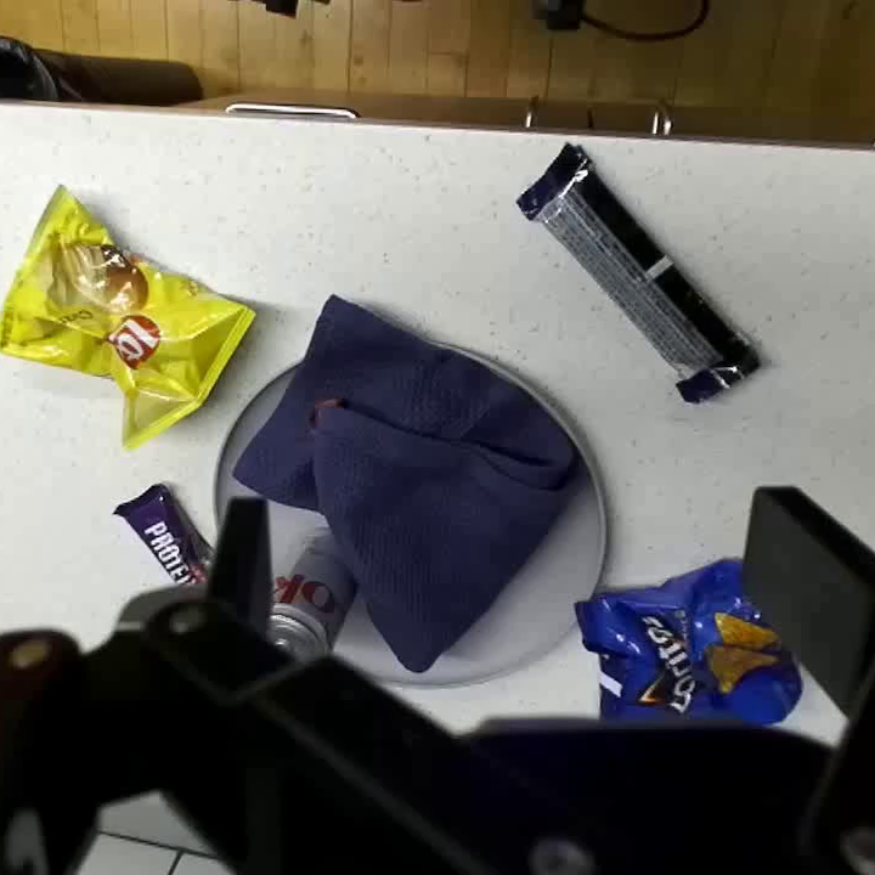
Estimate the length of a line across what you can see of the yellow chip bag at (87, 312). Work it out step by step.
Actual size ≈ 14.6 cm
Edges: (18, 268), (209, 392)
Size in pixels = √((209 - 18)² + (392 - 268)²) = 228 px
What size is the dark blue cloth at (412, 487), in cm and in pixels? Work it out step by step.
Actual size ≈ 18.8 cm
Edges: (288, 389), (517, 570)
Size in pixels = √((517 - 288)² + (570 - 389)²) = 292 px
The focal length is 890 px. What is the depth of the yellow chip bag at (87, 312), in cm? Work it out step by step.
Depth = focal length × actual size / size in pixels = 890 × 14.6 / 228 = 57.0 cm
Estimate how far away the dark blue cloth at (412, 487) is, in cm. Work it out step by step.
Depth = focal length × actual size / size in pixels = 890 × 18.8 / 292 = 57.3 cm
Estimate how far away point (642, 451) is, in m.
0.550
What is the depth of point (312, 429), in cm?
56.1
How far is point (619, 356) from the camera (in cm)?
53.0
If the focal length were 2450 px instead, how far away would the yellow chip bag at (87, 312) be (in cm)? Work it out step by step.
Depth = focal length × actual size / size in pixels = 2450 × 14.6 / 228 = 156.9 cm
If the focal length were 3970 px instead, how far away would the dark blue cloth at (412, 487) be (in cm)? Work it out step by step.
Depth = focal length × actual size / size in pixels = 3970 × 18.8 / 292 = 255.6 cm
